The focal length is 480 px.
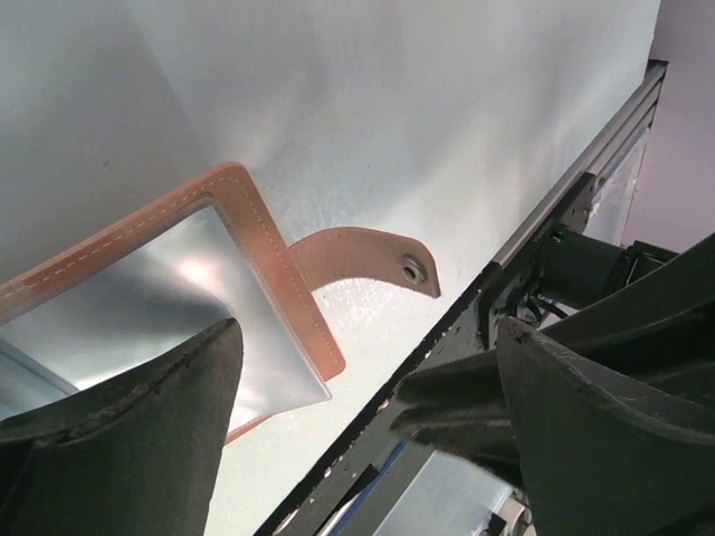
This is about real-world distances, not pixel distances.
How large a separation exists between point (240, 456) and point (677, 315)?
0.599 feet

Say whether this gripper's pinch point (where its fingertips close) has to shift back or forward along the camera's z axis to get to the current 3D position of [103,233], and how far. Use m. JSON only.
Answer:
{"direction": "back", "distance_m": 0.026}

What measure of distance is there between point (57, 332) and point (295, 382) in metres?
0.08

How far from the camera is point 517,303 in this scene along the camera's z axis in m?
0.41

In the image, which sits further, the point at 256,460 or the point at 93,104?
the point at 256,460

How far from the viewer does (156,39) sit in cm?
12.8

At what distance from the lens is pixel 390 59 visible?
0.20m

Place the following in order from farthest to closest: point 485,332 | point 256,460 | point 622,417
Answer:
point 485,332, point 256,460, point 622,417

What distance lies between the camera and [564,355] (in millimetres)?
105

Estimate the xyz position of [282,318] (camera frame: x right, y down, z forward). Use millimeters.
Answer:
(-24, 16, 156)

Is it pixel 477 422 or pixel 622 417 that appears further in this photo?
pixel 477 422

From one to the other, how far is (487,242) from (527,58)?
0.12m

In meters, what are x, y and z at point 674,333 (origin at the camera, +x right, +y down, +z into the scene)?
(0.094, 0.019, 0.138)

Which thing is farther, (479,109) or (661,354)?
(479,109)

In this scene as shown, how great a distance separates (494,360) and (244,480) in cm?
14.1

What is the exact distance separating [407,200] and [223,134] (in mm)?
114

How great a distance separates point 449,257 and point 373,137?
12.1cm

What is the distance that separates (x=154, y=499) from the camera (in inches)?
3.55

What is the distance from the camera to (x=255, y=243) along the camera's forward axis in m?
0.14

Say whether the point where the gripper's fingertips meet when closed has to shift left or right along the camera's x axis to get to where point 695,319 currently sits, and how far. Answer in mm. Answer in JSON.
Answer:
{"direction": "right", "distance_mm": 95}

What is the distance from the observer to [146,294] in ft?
0.45

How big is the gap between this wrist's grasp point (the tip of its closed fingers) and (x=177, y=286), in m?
0.06

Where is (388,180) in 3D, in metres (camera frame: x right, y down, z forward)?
(0.015, -0.041, 0.225)

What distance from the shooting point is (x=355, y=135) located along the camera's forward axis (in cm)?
19.8

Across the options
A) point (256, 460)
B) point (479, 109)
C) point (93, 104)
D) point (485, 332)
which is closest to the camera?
point (93, 104)

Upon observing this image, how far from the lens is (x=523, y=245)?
15.05 inches

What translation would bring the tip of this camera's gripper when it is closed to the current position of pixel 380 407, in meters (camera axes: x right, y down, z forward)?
(0.011, 0.070, 0.155)
